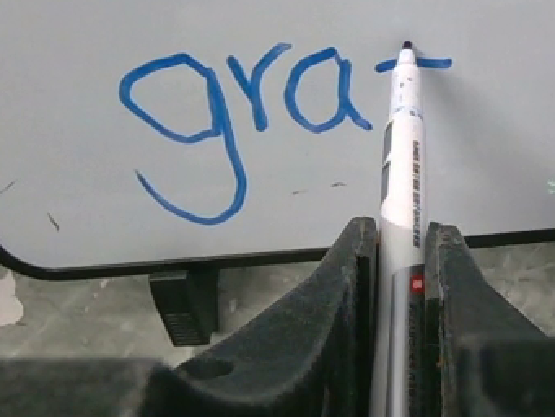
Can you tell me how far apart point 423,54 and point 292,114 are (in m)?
0.044

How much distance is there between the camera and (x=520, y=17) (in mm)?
182

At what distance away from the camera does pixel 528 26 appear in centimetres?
18.3

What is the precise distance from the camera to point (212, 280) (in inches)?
10.51

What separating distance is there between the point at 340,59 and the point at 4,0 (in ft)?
0.290

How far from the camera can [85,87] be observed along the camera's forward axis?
0.215 metres

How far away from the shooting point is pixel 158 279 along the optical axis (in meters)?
0.246

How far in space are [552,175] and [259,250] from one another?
0.102 m

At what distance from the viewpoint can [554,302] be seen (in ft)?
0.830

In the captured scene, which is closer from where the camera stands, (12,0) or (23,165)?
(12,0)

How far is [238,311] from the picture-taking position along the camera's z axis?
275mm

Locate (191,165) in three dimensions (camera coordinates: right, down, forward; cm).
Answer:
(-2.5, -1.4, 23.0)

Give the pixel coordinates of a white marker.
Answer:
(401,175)

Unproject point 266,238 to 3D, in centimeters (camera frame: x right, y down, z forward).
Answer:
(-0.3, 1.0, 24.7)

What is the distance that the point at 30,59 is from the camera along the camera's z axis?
0.693 feet

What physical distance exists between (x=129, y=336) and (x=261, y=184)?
0.088 m

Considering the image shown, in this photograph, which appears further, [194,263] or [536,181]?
[194,263]

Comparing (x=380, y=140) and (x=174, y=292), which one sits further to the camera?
(x=174, y=292)
